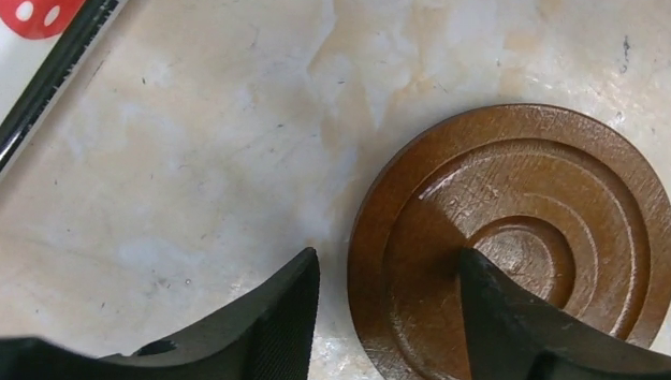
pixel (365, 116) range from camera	147 mm.
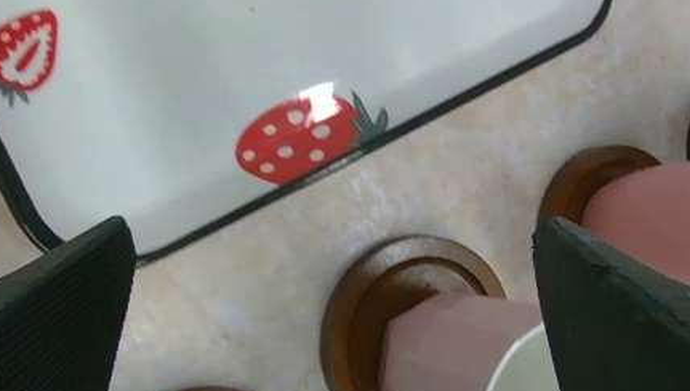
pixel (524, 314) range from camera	276 mm.
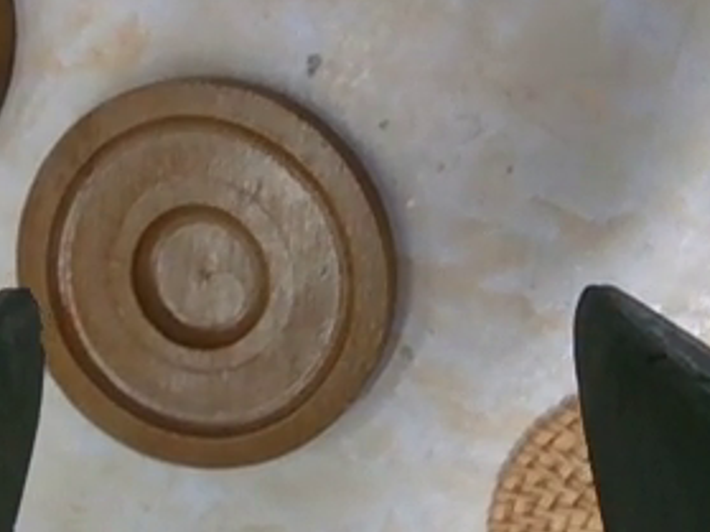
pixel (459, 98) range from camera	293 mm.
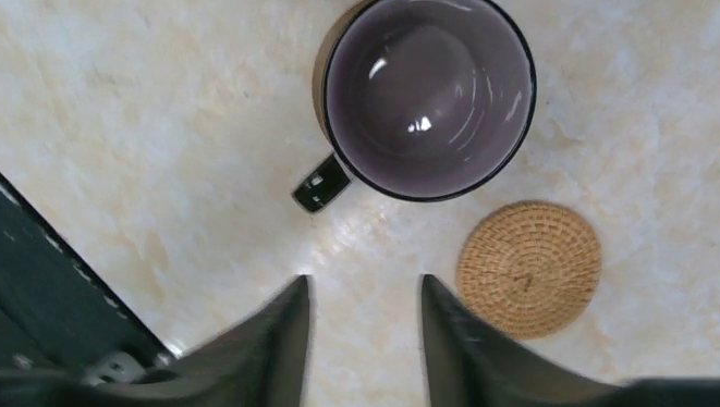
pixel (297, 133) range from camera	296 mm.
